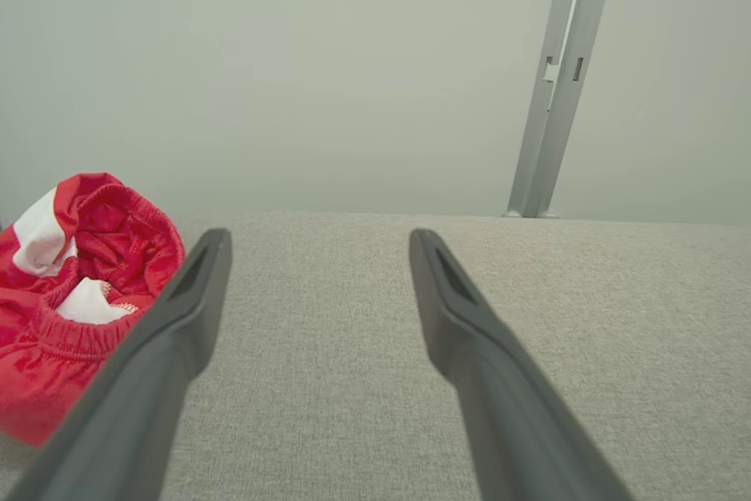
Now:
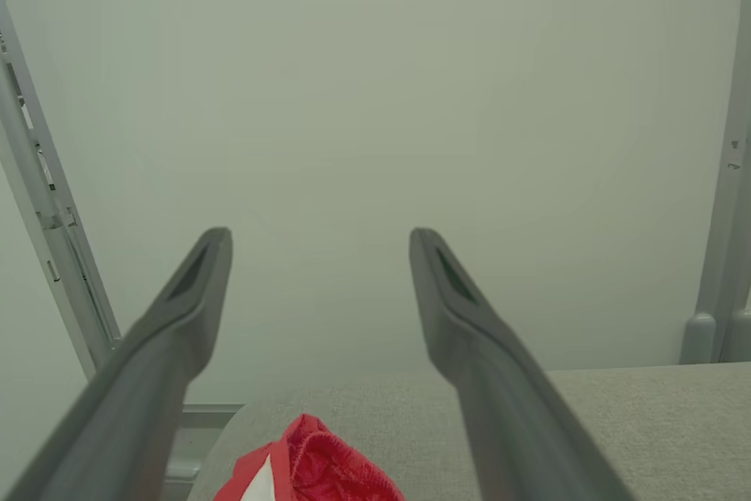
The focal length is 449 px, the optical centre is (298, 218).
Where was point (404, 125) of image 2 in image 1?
[276, 2]
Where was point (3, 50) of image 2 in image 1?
out of view
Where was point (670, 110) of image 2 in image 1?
[501, 20]
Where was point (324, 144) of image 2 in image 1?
[200, 12]
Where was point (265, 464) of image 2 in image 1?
[58, 193]
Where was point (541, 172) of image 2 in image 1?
[391, 65]
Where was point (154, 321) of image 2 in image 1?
on the gripper
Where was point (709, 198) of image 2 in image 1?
[525, 106]
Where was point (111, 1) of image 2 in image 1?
out of view
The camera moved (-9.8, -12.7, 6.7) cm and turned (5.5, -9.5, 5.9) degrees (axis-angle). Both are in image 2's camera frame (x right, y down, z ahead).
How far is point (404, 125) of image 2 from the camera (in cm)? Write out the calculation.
In image 1: (276, 2)
Lens distortion: small
Corrected for the turn = (276, 2) rotated by (-5.5, 9.5, -5.9) degrees = (331, 52)
Parallax in x = 331 - 404 = -73 px
Pixels from centre = 331 - 298 = 33 px
Depth = (focal length * move right - pixels from centre * move ahead) / parallax = (449 * (-9.8) - 33 * 6.7) / (-73) = (-4400.2 - 221.1) / (-73) = -4621.3 / (-73) = 63.3 cm
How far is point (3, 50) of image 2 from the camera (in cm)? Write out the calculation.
In image 1: out of view, so can't triangulate
Depth ≈ 61.3 cm
